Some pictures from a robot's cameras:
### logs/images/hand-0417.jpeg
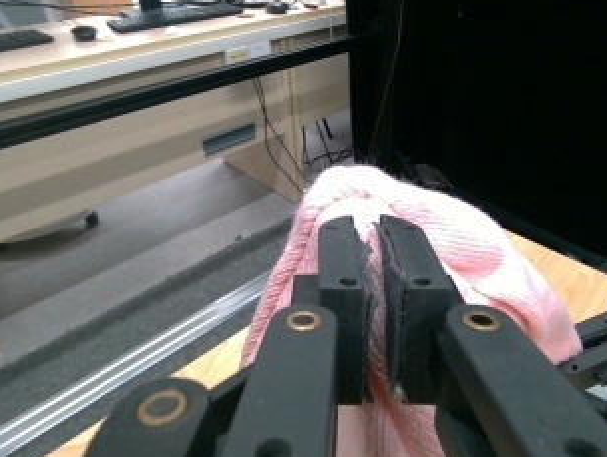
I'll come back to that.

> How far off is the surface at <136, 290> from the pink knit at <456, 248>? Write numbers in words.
One hundred forty-eight centimetres
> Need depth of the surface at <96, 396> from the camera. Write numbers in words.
One hundred fifteen centimetres
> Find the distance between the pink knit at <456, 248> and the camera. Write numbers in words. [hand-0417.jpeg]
Twelve centimetres
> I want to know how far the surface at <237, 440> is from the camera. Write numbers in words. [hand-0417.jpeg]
Five centimetres
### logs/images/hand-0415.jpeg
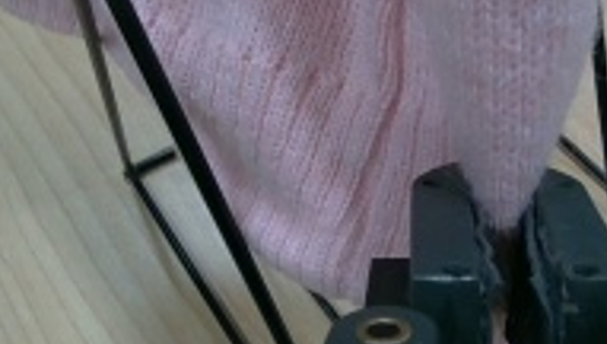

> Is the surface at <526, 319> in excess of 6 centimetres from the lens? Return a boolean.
True
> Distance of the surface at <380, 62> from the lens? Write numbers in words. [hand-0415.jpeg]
Thirteen centimetres
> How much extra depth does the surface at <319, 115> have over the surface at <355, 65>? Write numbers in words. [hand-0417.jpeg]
Thirty-eight centimetres
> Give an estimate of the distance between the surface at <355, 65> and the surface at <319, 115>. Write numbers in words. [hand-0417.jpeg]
Forty centimetres
